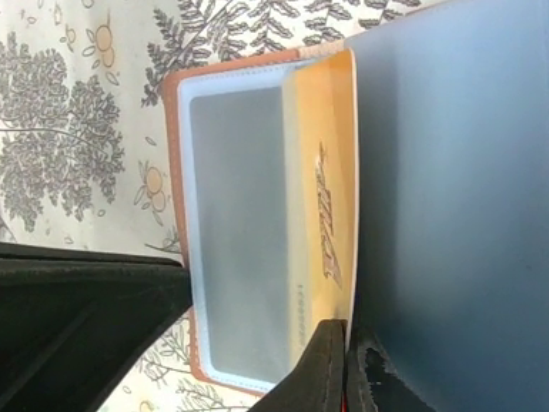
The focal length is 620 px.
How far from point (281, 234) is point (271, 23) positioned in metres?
0.061

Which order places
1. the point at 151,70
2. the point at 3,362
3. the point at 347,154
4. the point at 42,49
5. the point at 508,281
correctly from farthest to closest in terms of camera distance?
1. the point at 42,49
2. the point at 151,70
3. the point at 3,362
4. the point at 347,154
5. the point at 508,281

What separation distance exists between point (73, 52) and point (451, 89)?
0.612ft

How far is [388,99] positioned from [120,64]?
13.6 cm

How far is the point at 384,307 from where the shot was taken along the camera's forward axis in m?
0.142

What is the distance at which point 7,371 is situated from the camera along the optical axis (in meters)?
0.172

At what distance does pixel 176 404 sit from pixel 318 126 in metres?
0.137

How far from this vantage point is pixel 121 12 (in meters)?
0.238

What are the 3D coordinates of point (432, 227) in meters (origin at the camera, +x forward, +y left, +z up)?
(0.130, -0.034, -0.005)

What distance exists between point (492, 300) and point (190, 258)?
108mm

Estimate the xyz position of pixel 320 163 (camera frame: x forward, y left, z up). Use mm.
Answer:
(148, -11, 10)

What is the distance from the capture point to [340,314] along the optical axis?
0.146 meters

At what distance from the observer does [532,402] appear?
0.112 metres

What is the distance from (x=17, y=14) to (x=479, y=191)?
24.9 centimetres

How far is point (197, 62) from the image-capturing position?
0.209 meters

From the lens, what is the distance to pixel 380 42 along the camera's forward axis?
0.452 ft

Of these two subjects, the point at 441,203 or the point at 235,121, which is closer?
the point at 441,203

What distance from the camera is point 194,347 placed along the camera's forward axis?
218 millimetres

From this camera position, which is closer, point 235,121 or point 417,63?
point 417,63

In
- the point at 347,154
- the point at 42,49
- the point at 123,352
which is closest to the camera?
the point at 347,154

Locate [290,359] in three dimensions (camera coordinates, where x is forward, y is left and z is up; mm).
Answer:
(171, -5, -43)

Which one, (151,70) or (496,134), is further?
(151,70)

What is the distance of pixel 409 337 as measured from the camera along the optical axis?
0.447ft
